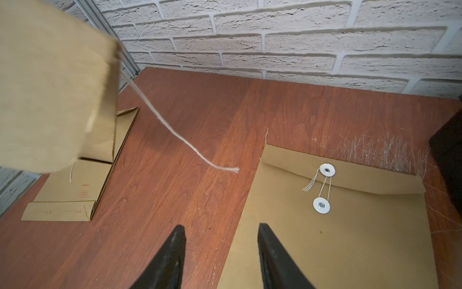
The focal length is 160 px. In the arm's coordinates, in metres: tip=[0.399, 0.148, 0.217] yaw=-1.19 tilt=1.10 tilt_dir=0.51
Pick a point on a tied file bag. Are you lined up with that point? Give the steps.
Tied file bag: pixel (337, 238)
Where the gripper would land, going straight down: (254, 255)
Offset right in the image ≈ 0.122 m
Offset up in the image ≈ 0.018 m
Image right, in the arm's axes = (cos(yaw), sin(yaw)) = (cos(-1.19), sin(-1.19)) = (0.372, -0.928)
Image up, in the arm's axes = (-sin(yaw), cos(yaw)) = (0.928, 0.372)
Move = offset right · image right + offset up · image up = 0.122 · (0.372, -0.928) + 0.018 · (0.928, 0.372) = (0.062, -0.107) m
New position = tip + move = (0.399, 0.148) + (0.062, -0.107) = (0.461, 0.041) m
Distance to move = √(0.062² + (-0.107)²) = 0.124 m
Lined up (within 0.02 m)? 0.124 ≥ 0.02, so no
